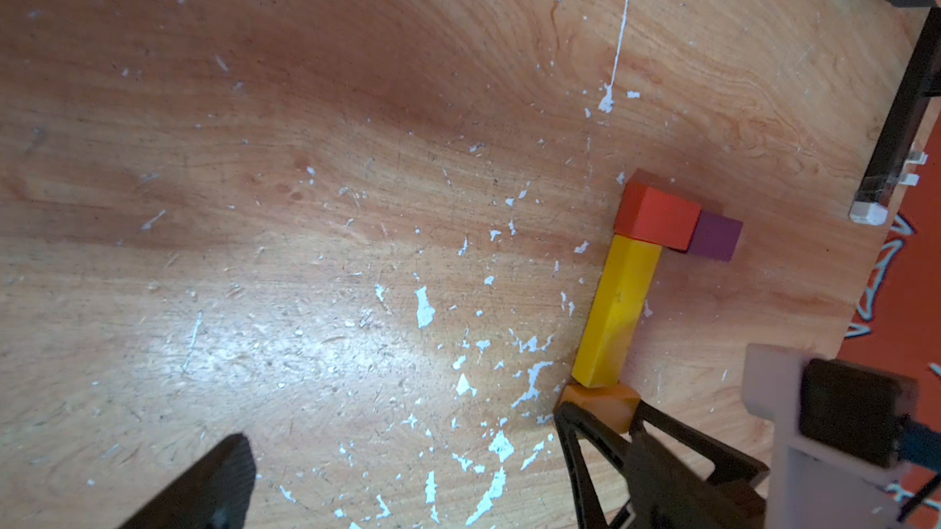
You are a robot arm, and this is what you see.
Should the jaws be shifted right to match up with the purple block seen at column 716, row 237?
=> yes
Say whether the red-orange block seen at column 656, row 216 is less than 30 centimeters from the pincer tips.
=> yes
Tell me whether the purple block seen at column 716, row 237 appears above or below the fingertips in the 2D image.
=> above
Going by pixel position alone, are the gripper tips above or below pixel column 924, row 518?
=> above
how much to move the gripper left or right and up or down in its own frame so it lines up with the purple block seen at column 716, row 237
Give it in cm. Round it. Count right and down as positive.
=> (19, 3)
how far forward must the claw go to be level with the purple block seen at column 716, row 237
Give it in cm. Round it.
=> 17
